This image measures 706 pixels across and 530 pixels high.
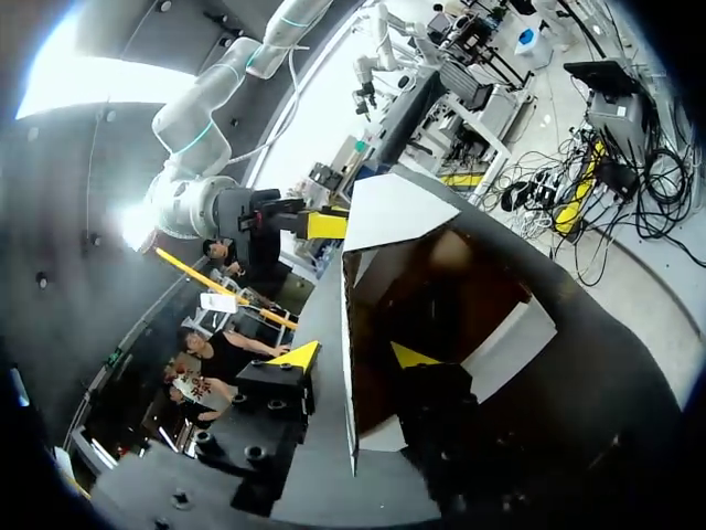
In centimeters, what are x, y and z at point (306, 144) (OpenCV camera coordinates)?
(-101.8, -240.8, 437.4)

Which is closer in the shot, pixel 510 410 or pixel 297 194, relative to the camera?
pixel 510 410

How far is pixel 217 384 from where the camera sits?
4.469 ft

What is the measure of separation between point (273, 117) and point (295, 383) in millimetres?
4996

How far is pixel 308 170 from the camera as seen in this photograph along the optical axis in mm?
4650

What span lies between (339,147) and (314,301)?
14.451 ft

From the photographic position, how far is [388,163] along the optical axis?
1.25 meters

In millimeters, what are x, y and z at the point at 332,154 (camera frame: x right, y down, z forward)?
(-462, -2184, 4471)

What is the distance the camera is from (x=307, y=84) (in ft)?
12.28

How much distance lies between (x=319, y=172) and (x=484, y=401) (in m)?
4.64

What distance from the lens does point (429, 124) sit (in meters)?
3.22

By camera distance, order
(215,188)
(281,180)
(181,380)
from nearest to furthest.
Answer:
(215,188)
(181,380)
(281,180)

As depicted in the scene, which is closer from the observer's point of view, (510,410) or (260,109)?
(510,410)

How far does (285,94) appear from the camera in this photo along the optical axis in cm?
362.1

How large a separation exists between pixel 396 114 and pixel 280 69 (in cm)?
374.7

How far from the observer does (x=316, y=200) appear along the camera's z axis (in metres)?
4.91

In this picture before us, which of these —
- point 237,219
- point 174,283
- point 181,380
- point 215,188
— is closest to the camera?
point 237,219

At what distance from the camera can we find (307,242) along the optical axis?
193.09 inches

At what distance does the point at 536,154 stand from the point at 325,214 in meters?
1.48

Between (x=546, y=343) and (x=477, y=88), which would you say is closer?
(x=546, y=343)

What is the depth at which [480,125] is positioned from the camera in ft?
3.76

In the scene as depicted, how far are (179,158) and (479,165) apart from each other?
1846 mm

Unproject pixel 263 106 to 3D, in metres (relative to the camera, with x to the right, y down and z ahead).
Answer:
(-1.834, -3.057, 3.667)
